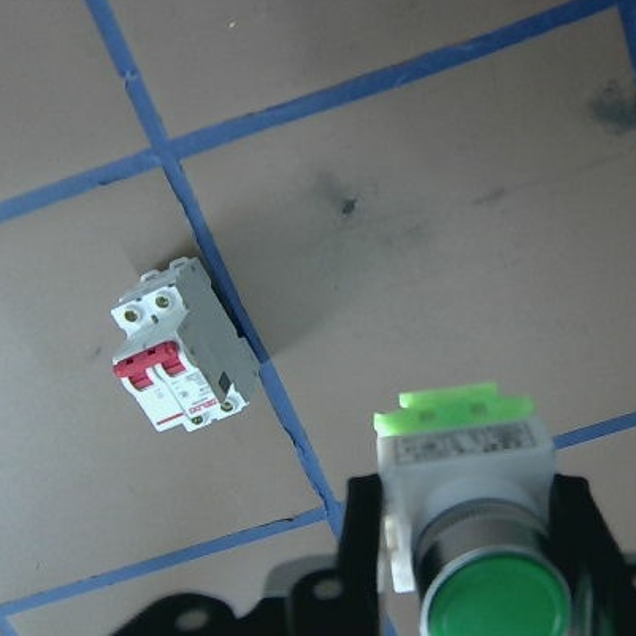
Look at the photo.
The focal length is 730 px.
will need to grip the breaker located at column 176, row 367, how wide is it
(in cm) 6.7 cm
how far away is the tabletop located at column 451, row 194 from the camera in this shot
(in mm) 392 mm
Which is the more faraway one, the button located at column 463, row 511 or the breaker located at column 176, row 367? The breaker
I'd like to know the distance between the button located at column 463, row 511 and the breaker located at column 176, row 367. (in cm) 25.6 cm
